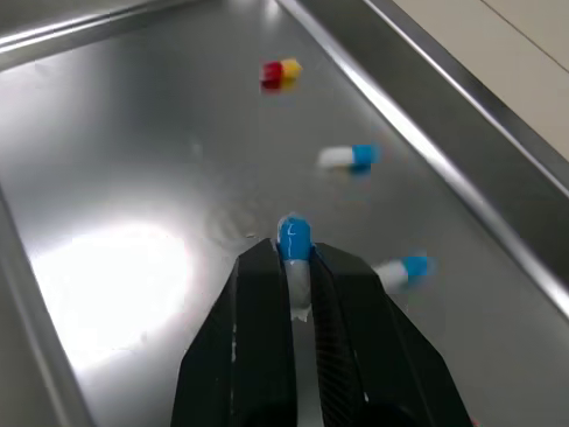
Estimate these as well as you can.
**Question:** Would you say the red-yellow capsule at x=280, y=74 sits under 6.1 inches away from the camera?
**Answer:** nope

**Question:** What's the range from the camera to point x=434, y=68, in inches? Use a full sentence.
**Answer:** From the viewpoint of this photo, point x=434, y=68 is 7.9 inches away.

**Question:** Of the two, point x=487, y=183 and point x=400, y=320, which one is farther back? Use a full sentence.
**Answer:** In terms of distance to the camera, between point x=487, y=183 and point x=400, y=320 the larger belongs to point x=487, y=183.

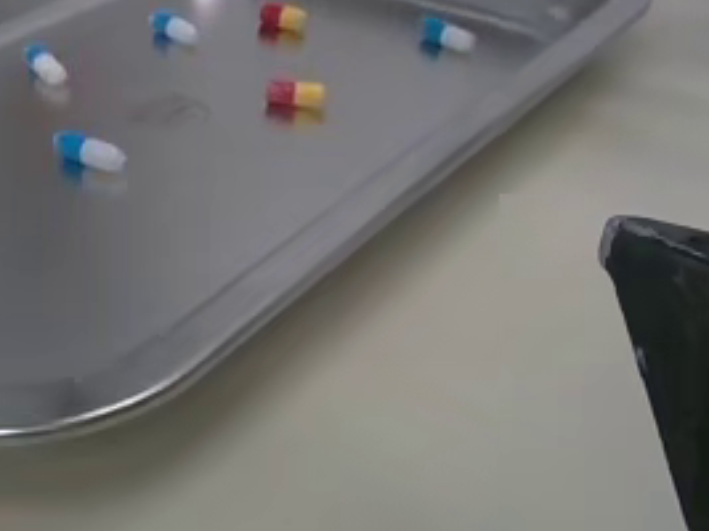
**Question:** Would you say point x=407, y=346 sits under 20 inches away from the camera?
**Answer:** yep

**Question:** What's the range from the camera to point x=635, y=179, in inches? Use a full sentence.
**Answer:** From the viewpoint of this photo, point x=635, y=179 is 12.7 inches away.

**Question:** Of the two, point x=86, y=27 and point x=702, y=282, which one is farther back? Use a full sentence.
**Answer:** In terms of distance to the camera, between point x=86, y=27 and point x=702, y=282 the larger belongs to point x=86, y=27.

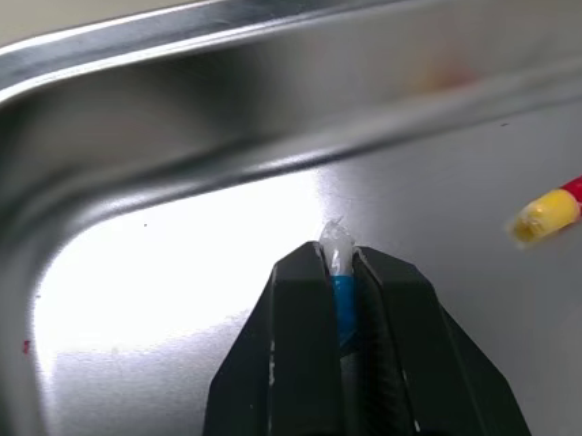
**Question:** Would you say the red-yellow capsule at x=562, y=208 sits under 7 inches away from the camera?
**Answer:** yep

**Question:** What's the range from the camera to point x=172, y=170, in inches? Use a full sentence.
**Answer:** From the viewpoint of this photo, point x=172, y=170 is 4.2 inches away.

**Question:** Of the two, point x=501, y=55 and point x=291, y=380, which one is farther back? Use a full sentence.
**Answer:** In terms of distance to the camera, between point x=501, y=55 and point x=291, y=380 the larger belongs to point x=501, y=55.

